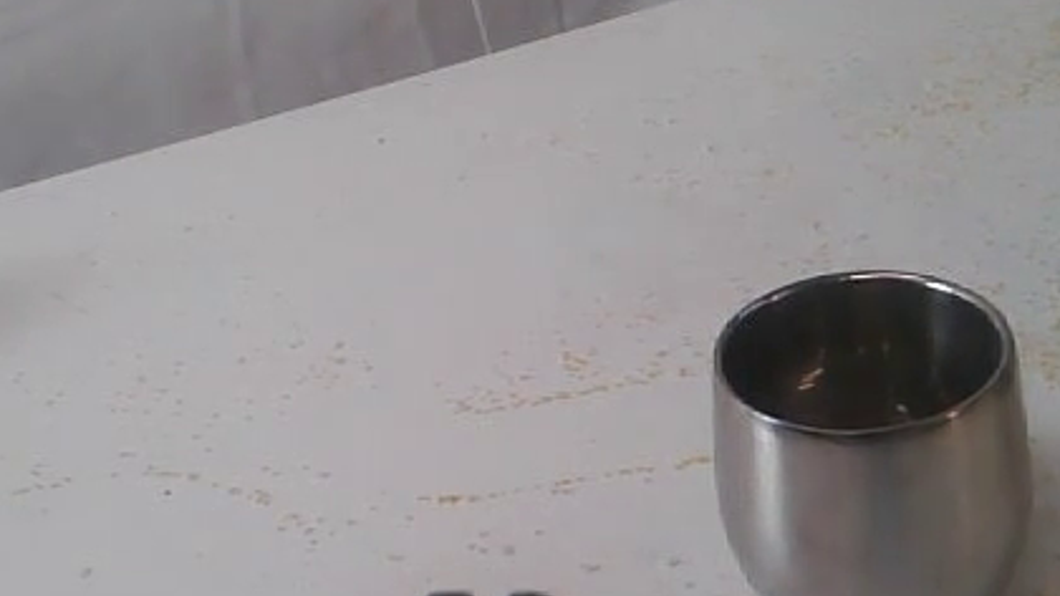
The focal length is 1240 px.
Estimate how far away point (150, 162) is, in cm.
71.0
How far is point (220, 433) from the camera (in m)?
0.458
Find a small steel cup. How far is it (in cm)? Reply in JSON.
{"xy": [869, 407], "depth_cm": 32.6}
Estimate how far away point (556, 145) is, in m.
0.600
